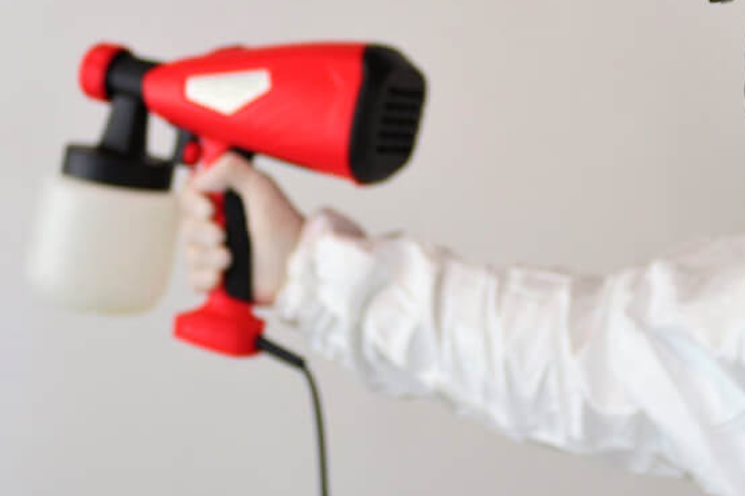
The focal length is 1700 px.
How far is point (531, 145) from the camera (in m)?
1.341
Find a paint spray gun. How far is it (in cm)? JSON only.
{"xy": [213, 120], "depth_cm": 105.5}
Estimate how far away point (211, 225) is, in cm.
108.4
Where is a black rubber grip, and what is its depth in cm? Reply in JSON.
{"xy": [237, 249], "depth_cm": 109.1}
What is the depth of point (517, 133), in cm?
134.4
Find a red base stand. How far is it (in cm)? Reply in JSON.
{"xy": [221, 325], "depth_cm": 108.0}
